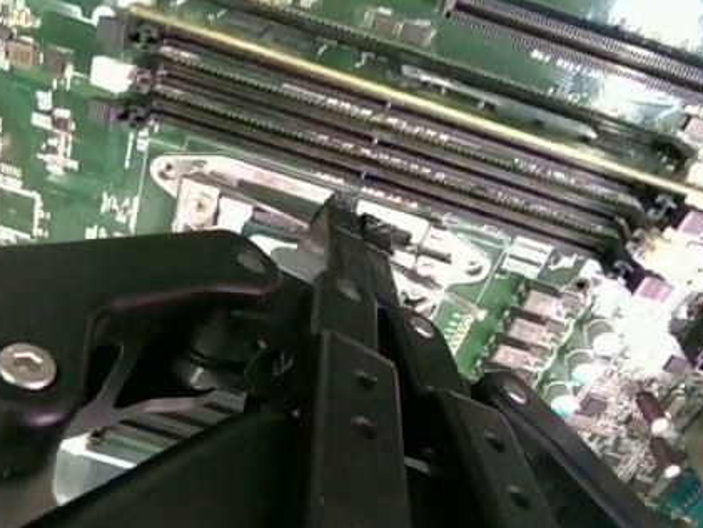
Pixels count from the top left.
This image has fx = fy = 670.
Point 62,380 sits 7 cm from the camera.
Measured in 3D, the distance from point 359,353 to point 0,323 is 5 cm.
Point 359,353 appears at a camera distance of 10 cm.
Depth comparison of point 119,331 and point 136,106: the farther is point 136,106.
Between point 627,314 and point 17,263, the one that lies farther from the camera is point 627,314.
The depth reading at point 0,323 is 7 cm.
